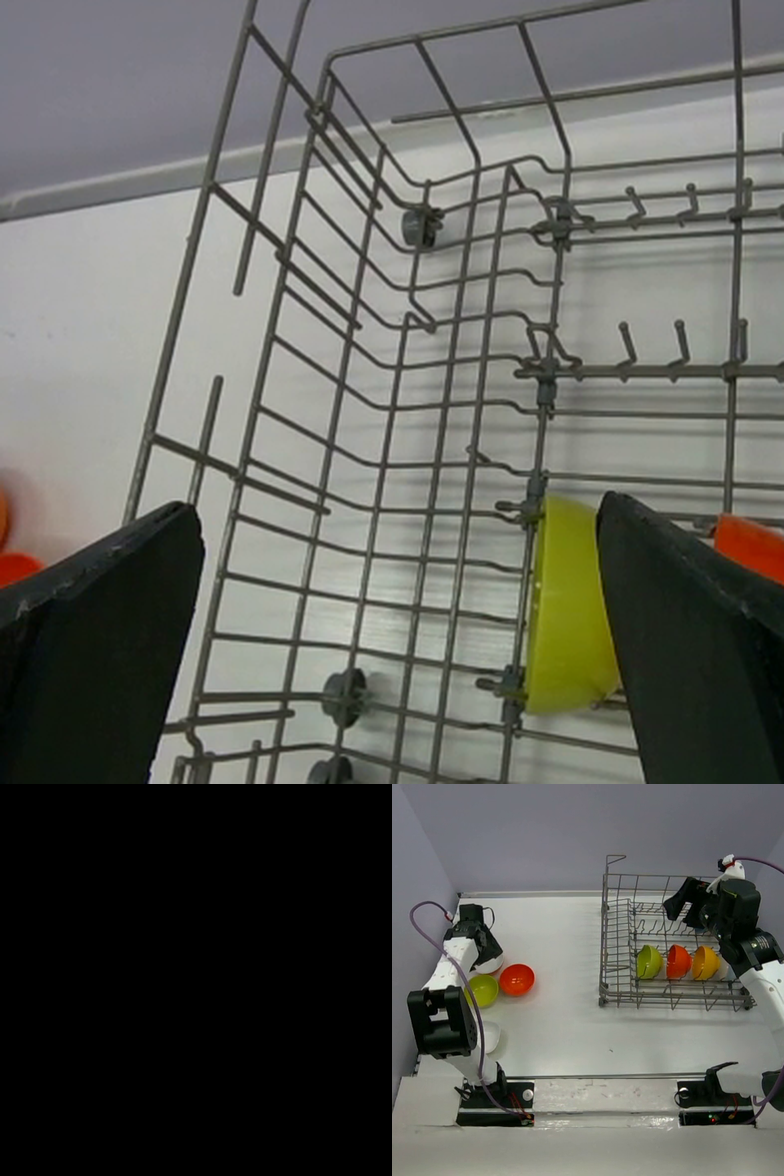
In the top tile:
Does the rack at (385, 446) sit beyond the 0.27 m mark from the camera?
Yes.
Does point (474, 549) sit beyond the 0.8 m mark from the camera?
No.
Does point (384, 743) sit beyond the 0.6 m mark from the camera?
No.
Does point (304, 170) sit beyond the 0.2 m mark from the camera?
Yes.
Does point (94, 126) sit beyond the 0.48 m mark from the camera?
Yes.
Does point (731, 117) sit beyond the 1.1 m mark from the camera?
No.
